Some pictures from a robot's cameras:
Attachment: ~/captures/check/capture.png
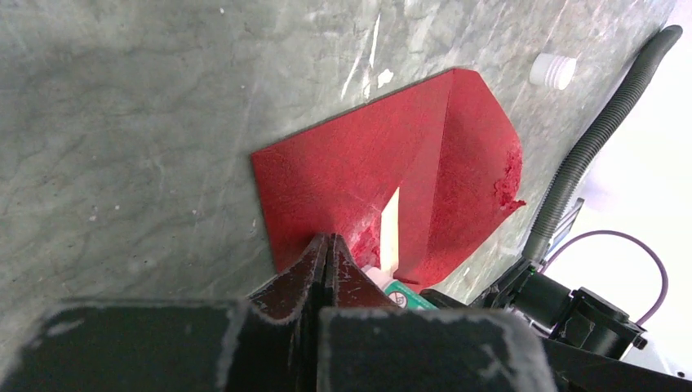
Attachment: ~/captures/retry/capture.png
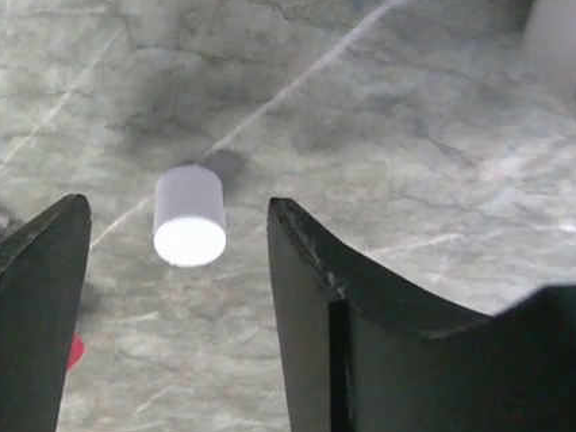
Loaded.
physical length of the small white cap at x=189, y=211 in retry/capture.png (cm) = 3
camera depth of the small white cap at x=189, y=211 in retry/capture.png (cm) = 16
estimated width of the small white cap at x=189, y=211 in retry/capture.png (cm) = 2
